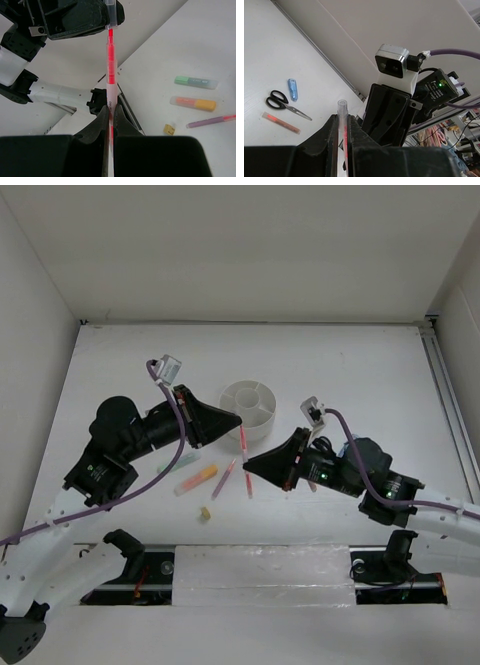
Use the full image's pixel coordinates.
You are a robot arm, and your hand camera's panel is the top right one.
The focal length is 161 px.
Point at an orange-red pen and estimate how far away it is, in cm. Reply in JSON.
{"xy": [281, 122], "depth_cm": 46.3}
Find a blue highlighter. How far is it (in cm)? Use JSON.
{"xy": [292, 89], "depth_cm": 54.5}
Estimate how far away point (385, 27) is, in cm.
68.2
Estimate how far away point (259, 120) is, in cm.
43.1
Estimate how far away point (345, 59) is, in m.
0.818
